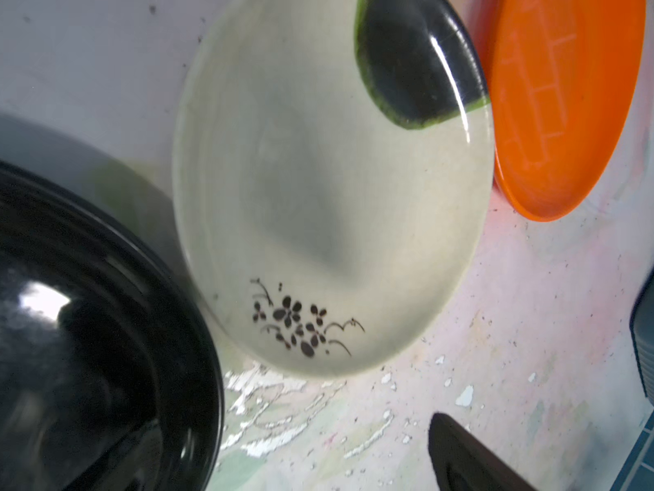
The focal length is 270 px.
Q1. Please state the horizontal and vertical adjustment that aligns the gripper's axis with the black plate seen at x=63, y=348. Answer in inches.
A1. The in-plane displacement from the gripper axis to the black plate seen at x=63, y=348 amounts to 2.9 in left and 1.0 in up.

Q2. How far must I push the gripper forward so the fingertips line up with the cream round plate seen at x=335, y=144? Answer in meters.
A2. 0.066 m in the pointing direction.

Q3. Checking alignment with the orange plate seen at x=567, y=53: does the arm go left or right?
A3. Right, I think.

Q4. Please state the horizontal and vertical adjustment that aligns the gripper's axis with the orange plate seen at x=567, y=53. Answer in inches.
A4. It's 6.5 in right and 4.8 in up in the gripper's frame.

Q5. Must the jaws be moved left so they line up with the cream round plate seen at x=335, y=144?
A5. no

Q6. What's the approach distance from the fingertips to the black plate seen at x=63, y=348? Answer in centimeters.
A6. Approx. 0.8 cm.

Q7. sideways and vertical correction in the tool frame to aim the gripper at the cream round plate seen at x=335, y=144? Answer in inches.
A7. Shift 0.8 in right and 3.1 in up.

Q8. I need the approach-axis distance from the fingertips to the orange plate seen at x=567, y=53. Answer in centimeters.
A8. Something like 13.8 cm.

